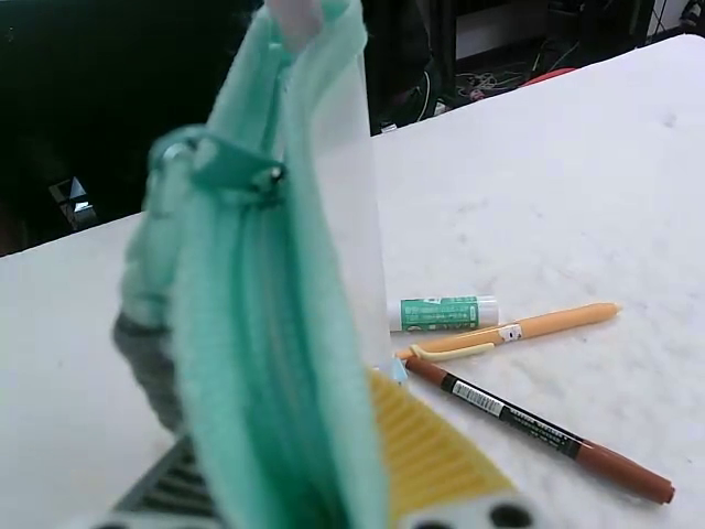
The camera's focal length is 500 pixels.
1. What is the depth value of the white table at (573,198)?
I'd estimate 40.4 centimeters.
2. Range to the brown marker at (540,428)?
That's 25.1 centimeters.
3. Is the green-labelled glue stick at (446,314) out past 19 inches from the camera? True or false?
False
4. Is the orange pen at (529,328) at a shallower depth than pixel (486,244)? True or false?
True
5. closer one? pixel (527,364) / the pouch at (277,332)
The pouch at (277,332) is the nearer one.
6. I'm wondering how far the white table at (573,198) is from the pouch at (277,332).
Just about 35.3 centimeters.
